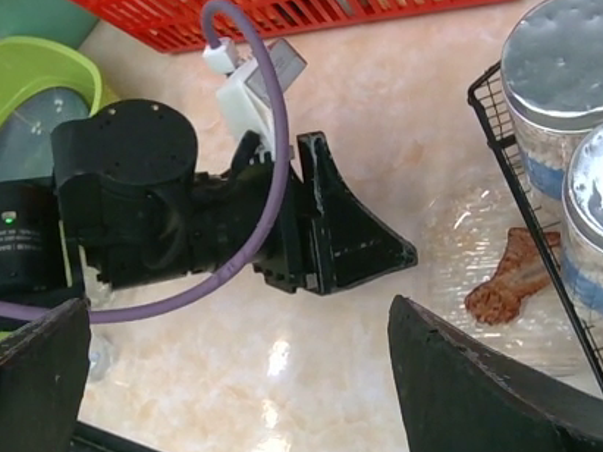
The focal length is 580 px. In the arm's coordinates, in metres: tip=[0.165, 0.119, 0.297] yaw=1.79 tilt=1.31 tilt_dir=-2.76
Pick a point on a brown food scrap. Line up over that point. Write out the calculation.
Brown food scrap: at (521, 275)
Spot straight below the gripper: (473, 406)
Offset right in the picture ≈ 0.045 m
Offset up in the picture ≈ 0.080 m
Picture right, in the arm's axes = (cos(yaw), sin(yaw)) = (cos(1.79), sin(1.79)) = (-0.217, 0.976)
Picture up, in the arm's axes = (-sin(yaw), cos(yaw)) = (-0.976, -0.217)
Move = offset right * picture right + offset up * picture up = 0.045 * (-0.217, 0.976) + 0.080 * (-0.976, -0.217) = (-0.088, 0.027) m
Target = tip + move = (0.165, 0.119) + (-0.088, 0.027) = (0.077, 0.146) m
Distance to move = sqrt((-0.088)^2 + 0.027^2) = 0.092 m
Already lined up (within 0.02 m)? 0.092 >= 0.02, so no
